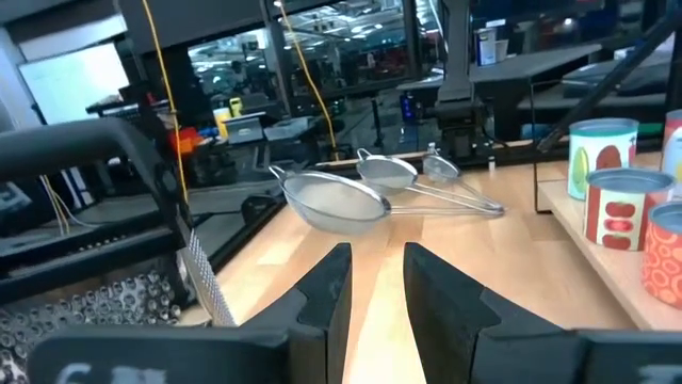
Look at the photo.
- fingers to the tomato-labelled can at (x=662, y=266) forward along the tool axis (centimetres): 11.5
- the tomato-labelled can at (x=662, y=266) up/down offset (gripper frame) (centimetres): down 7.4
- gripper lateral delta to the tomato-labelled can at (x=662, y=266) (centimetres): right 21.5
